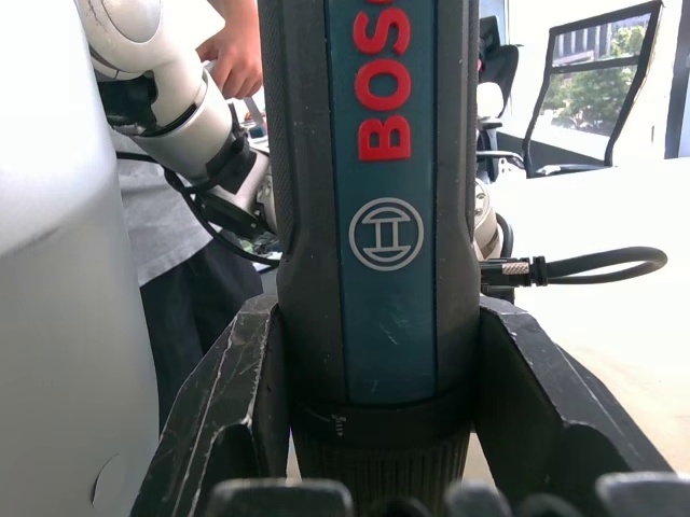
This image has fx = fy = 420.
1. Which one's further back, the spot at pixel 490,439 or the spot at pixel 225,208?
The spot at pixel 225,208.
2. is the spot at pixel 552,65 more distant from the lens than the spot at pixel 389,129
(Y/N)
Y
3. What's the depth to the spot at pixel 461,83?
Maybe 6.4 cm.
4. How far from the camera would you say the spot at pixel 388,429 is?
Depth: 7.3 cm.
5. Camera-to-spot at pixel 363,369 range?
I'd say 7.1 cm.
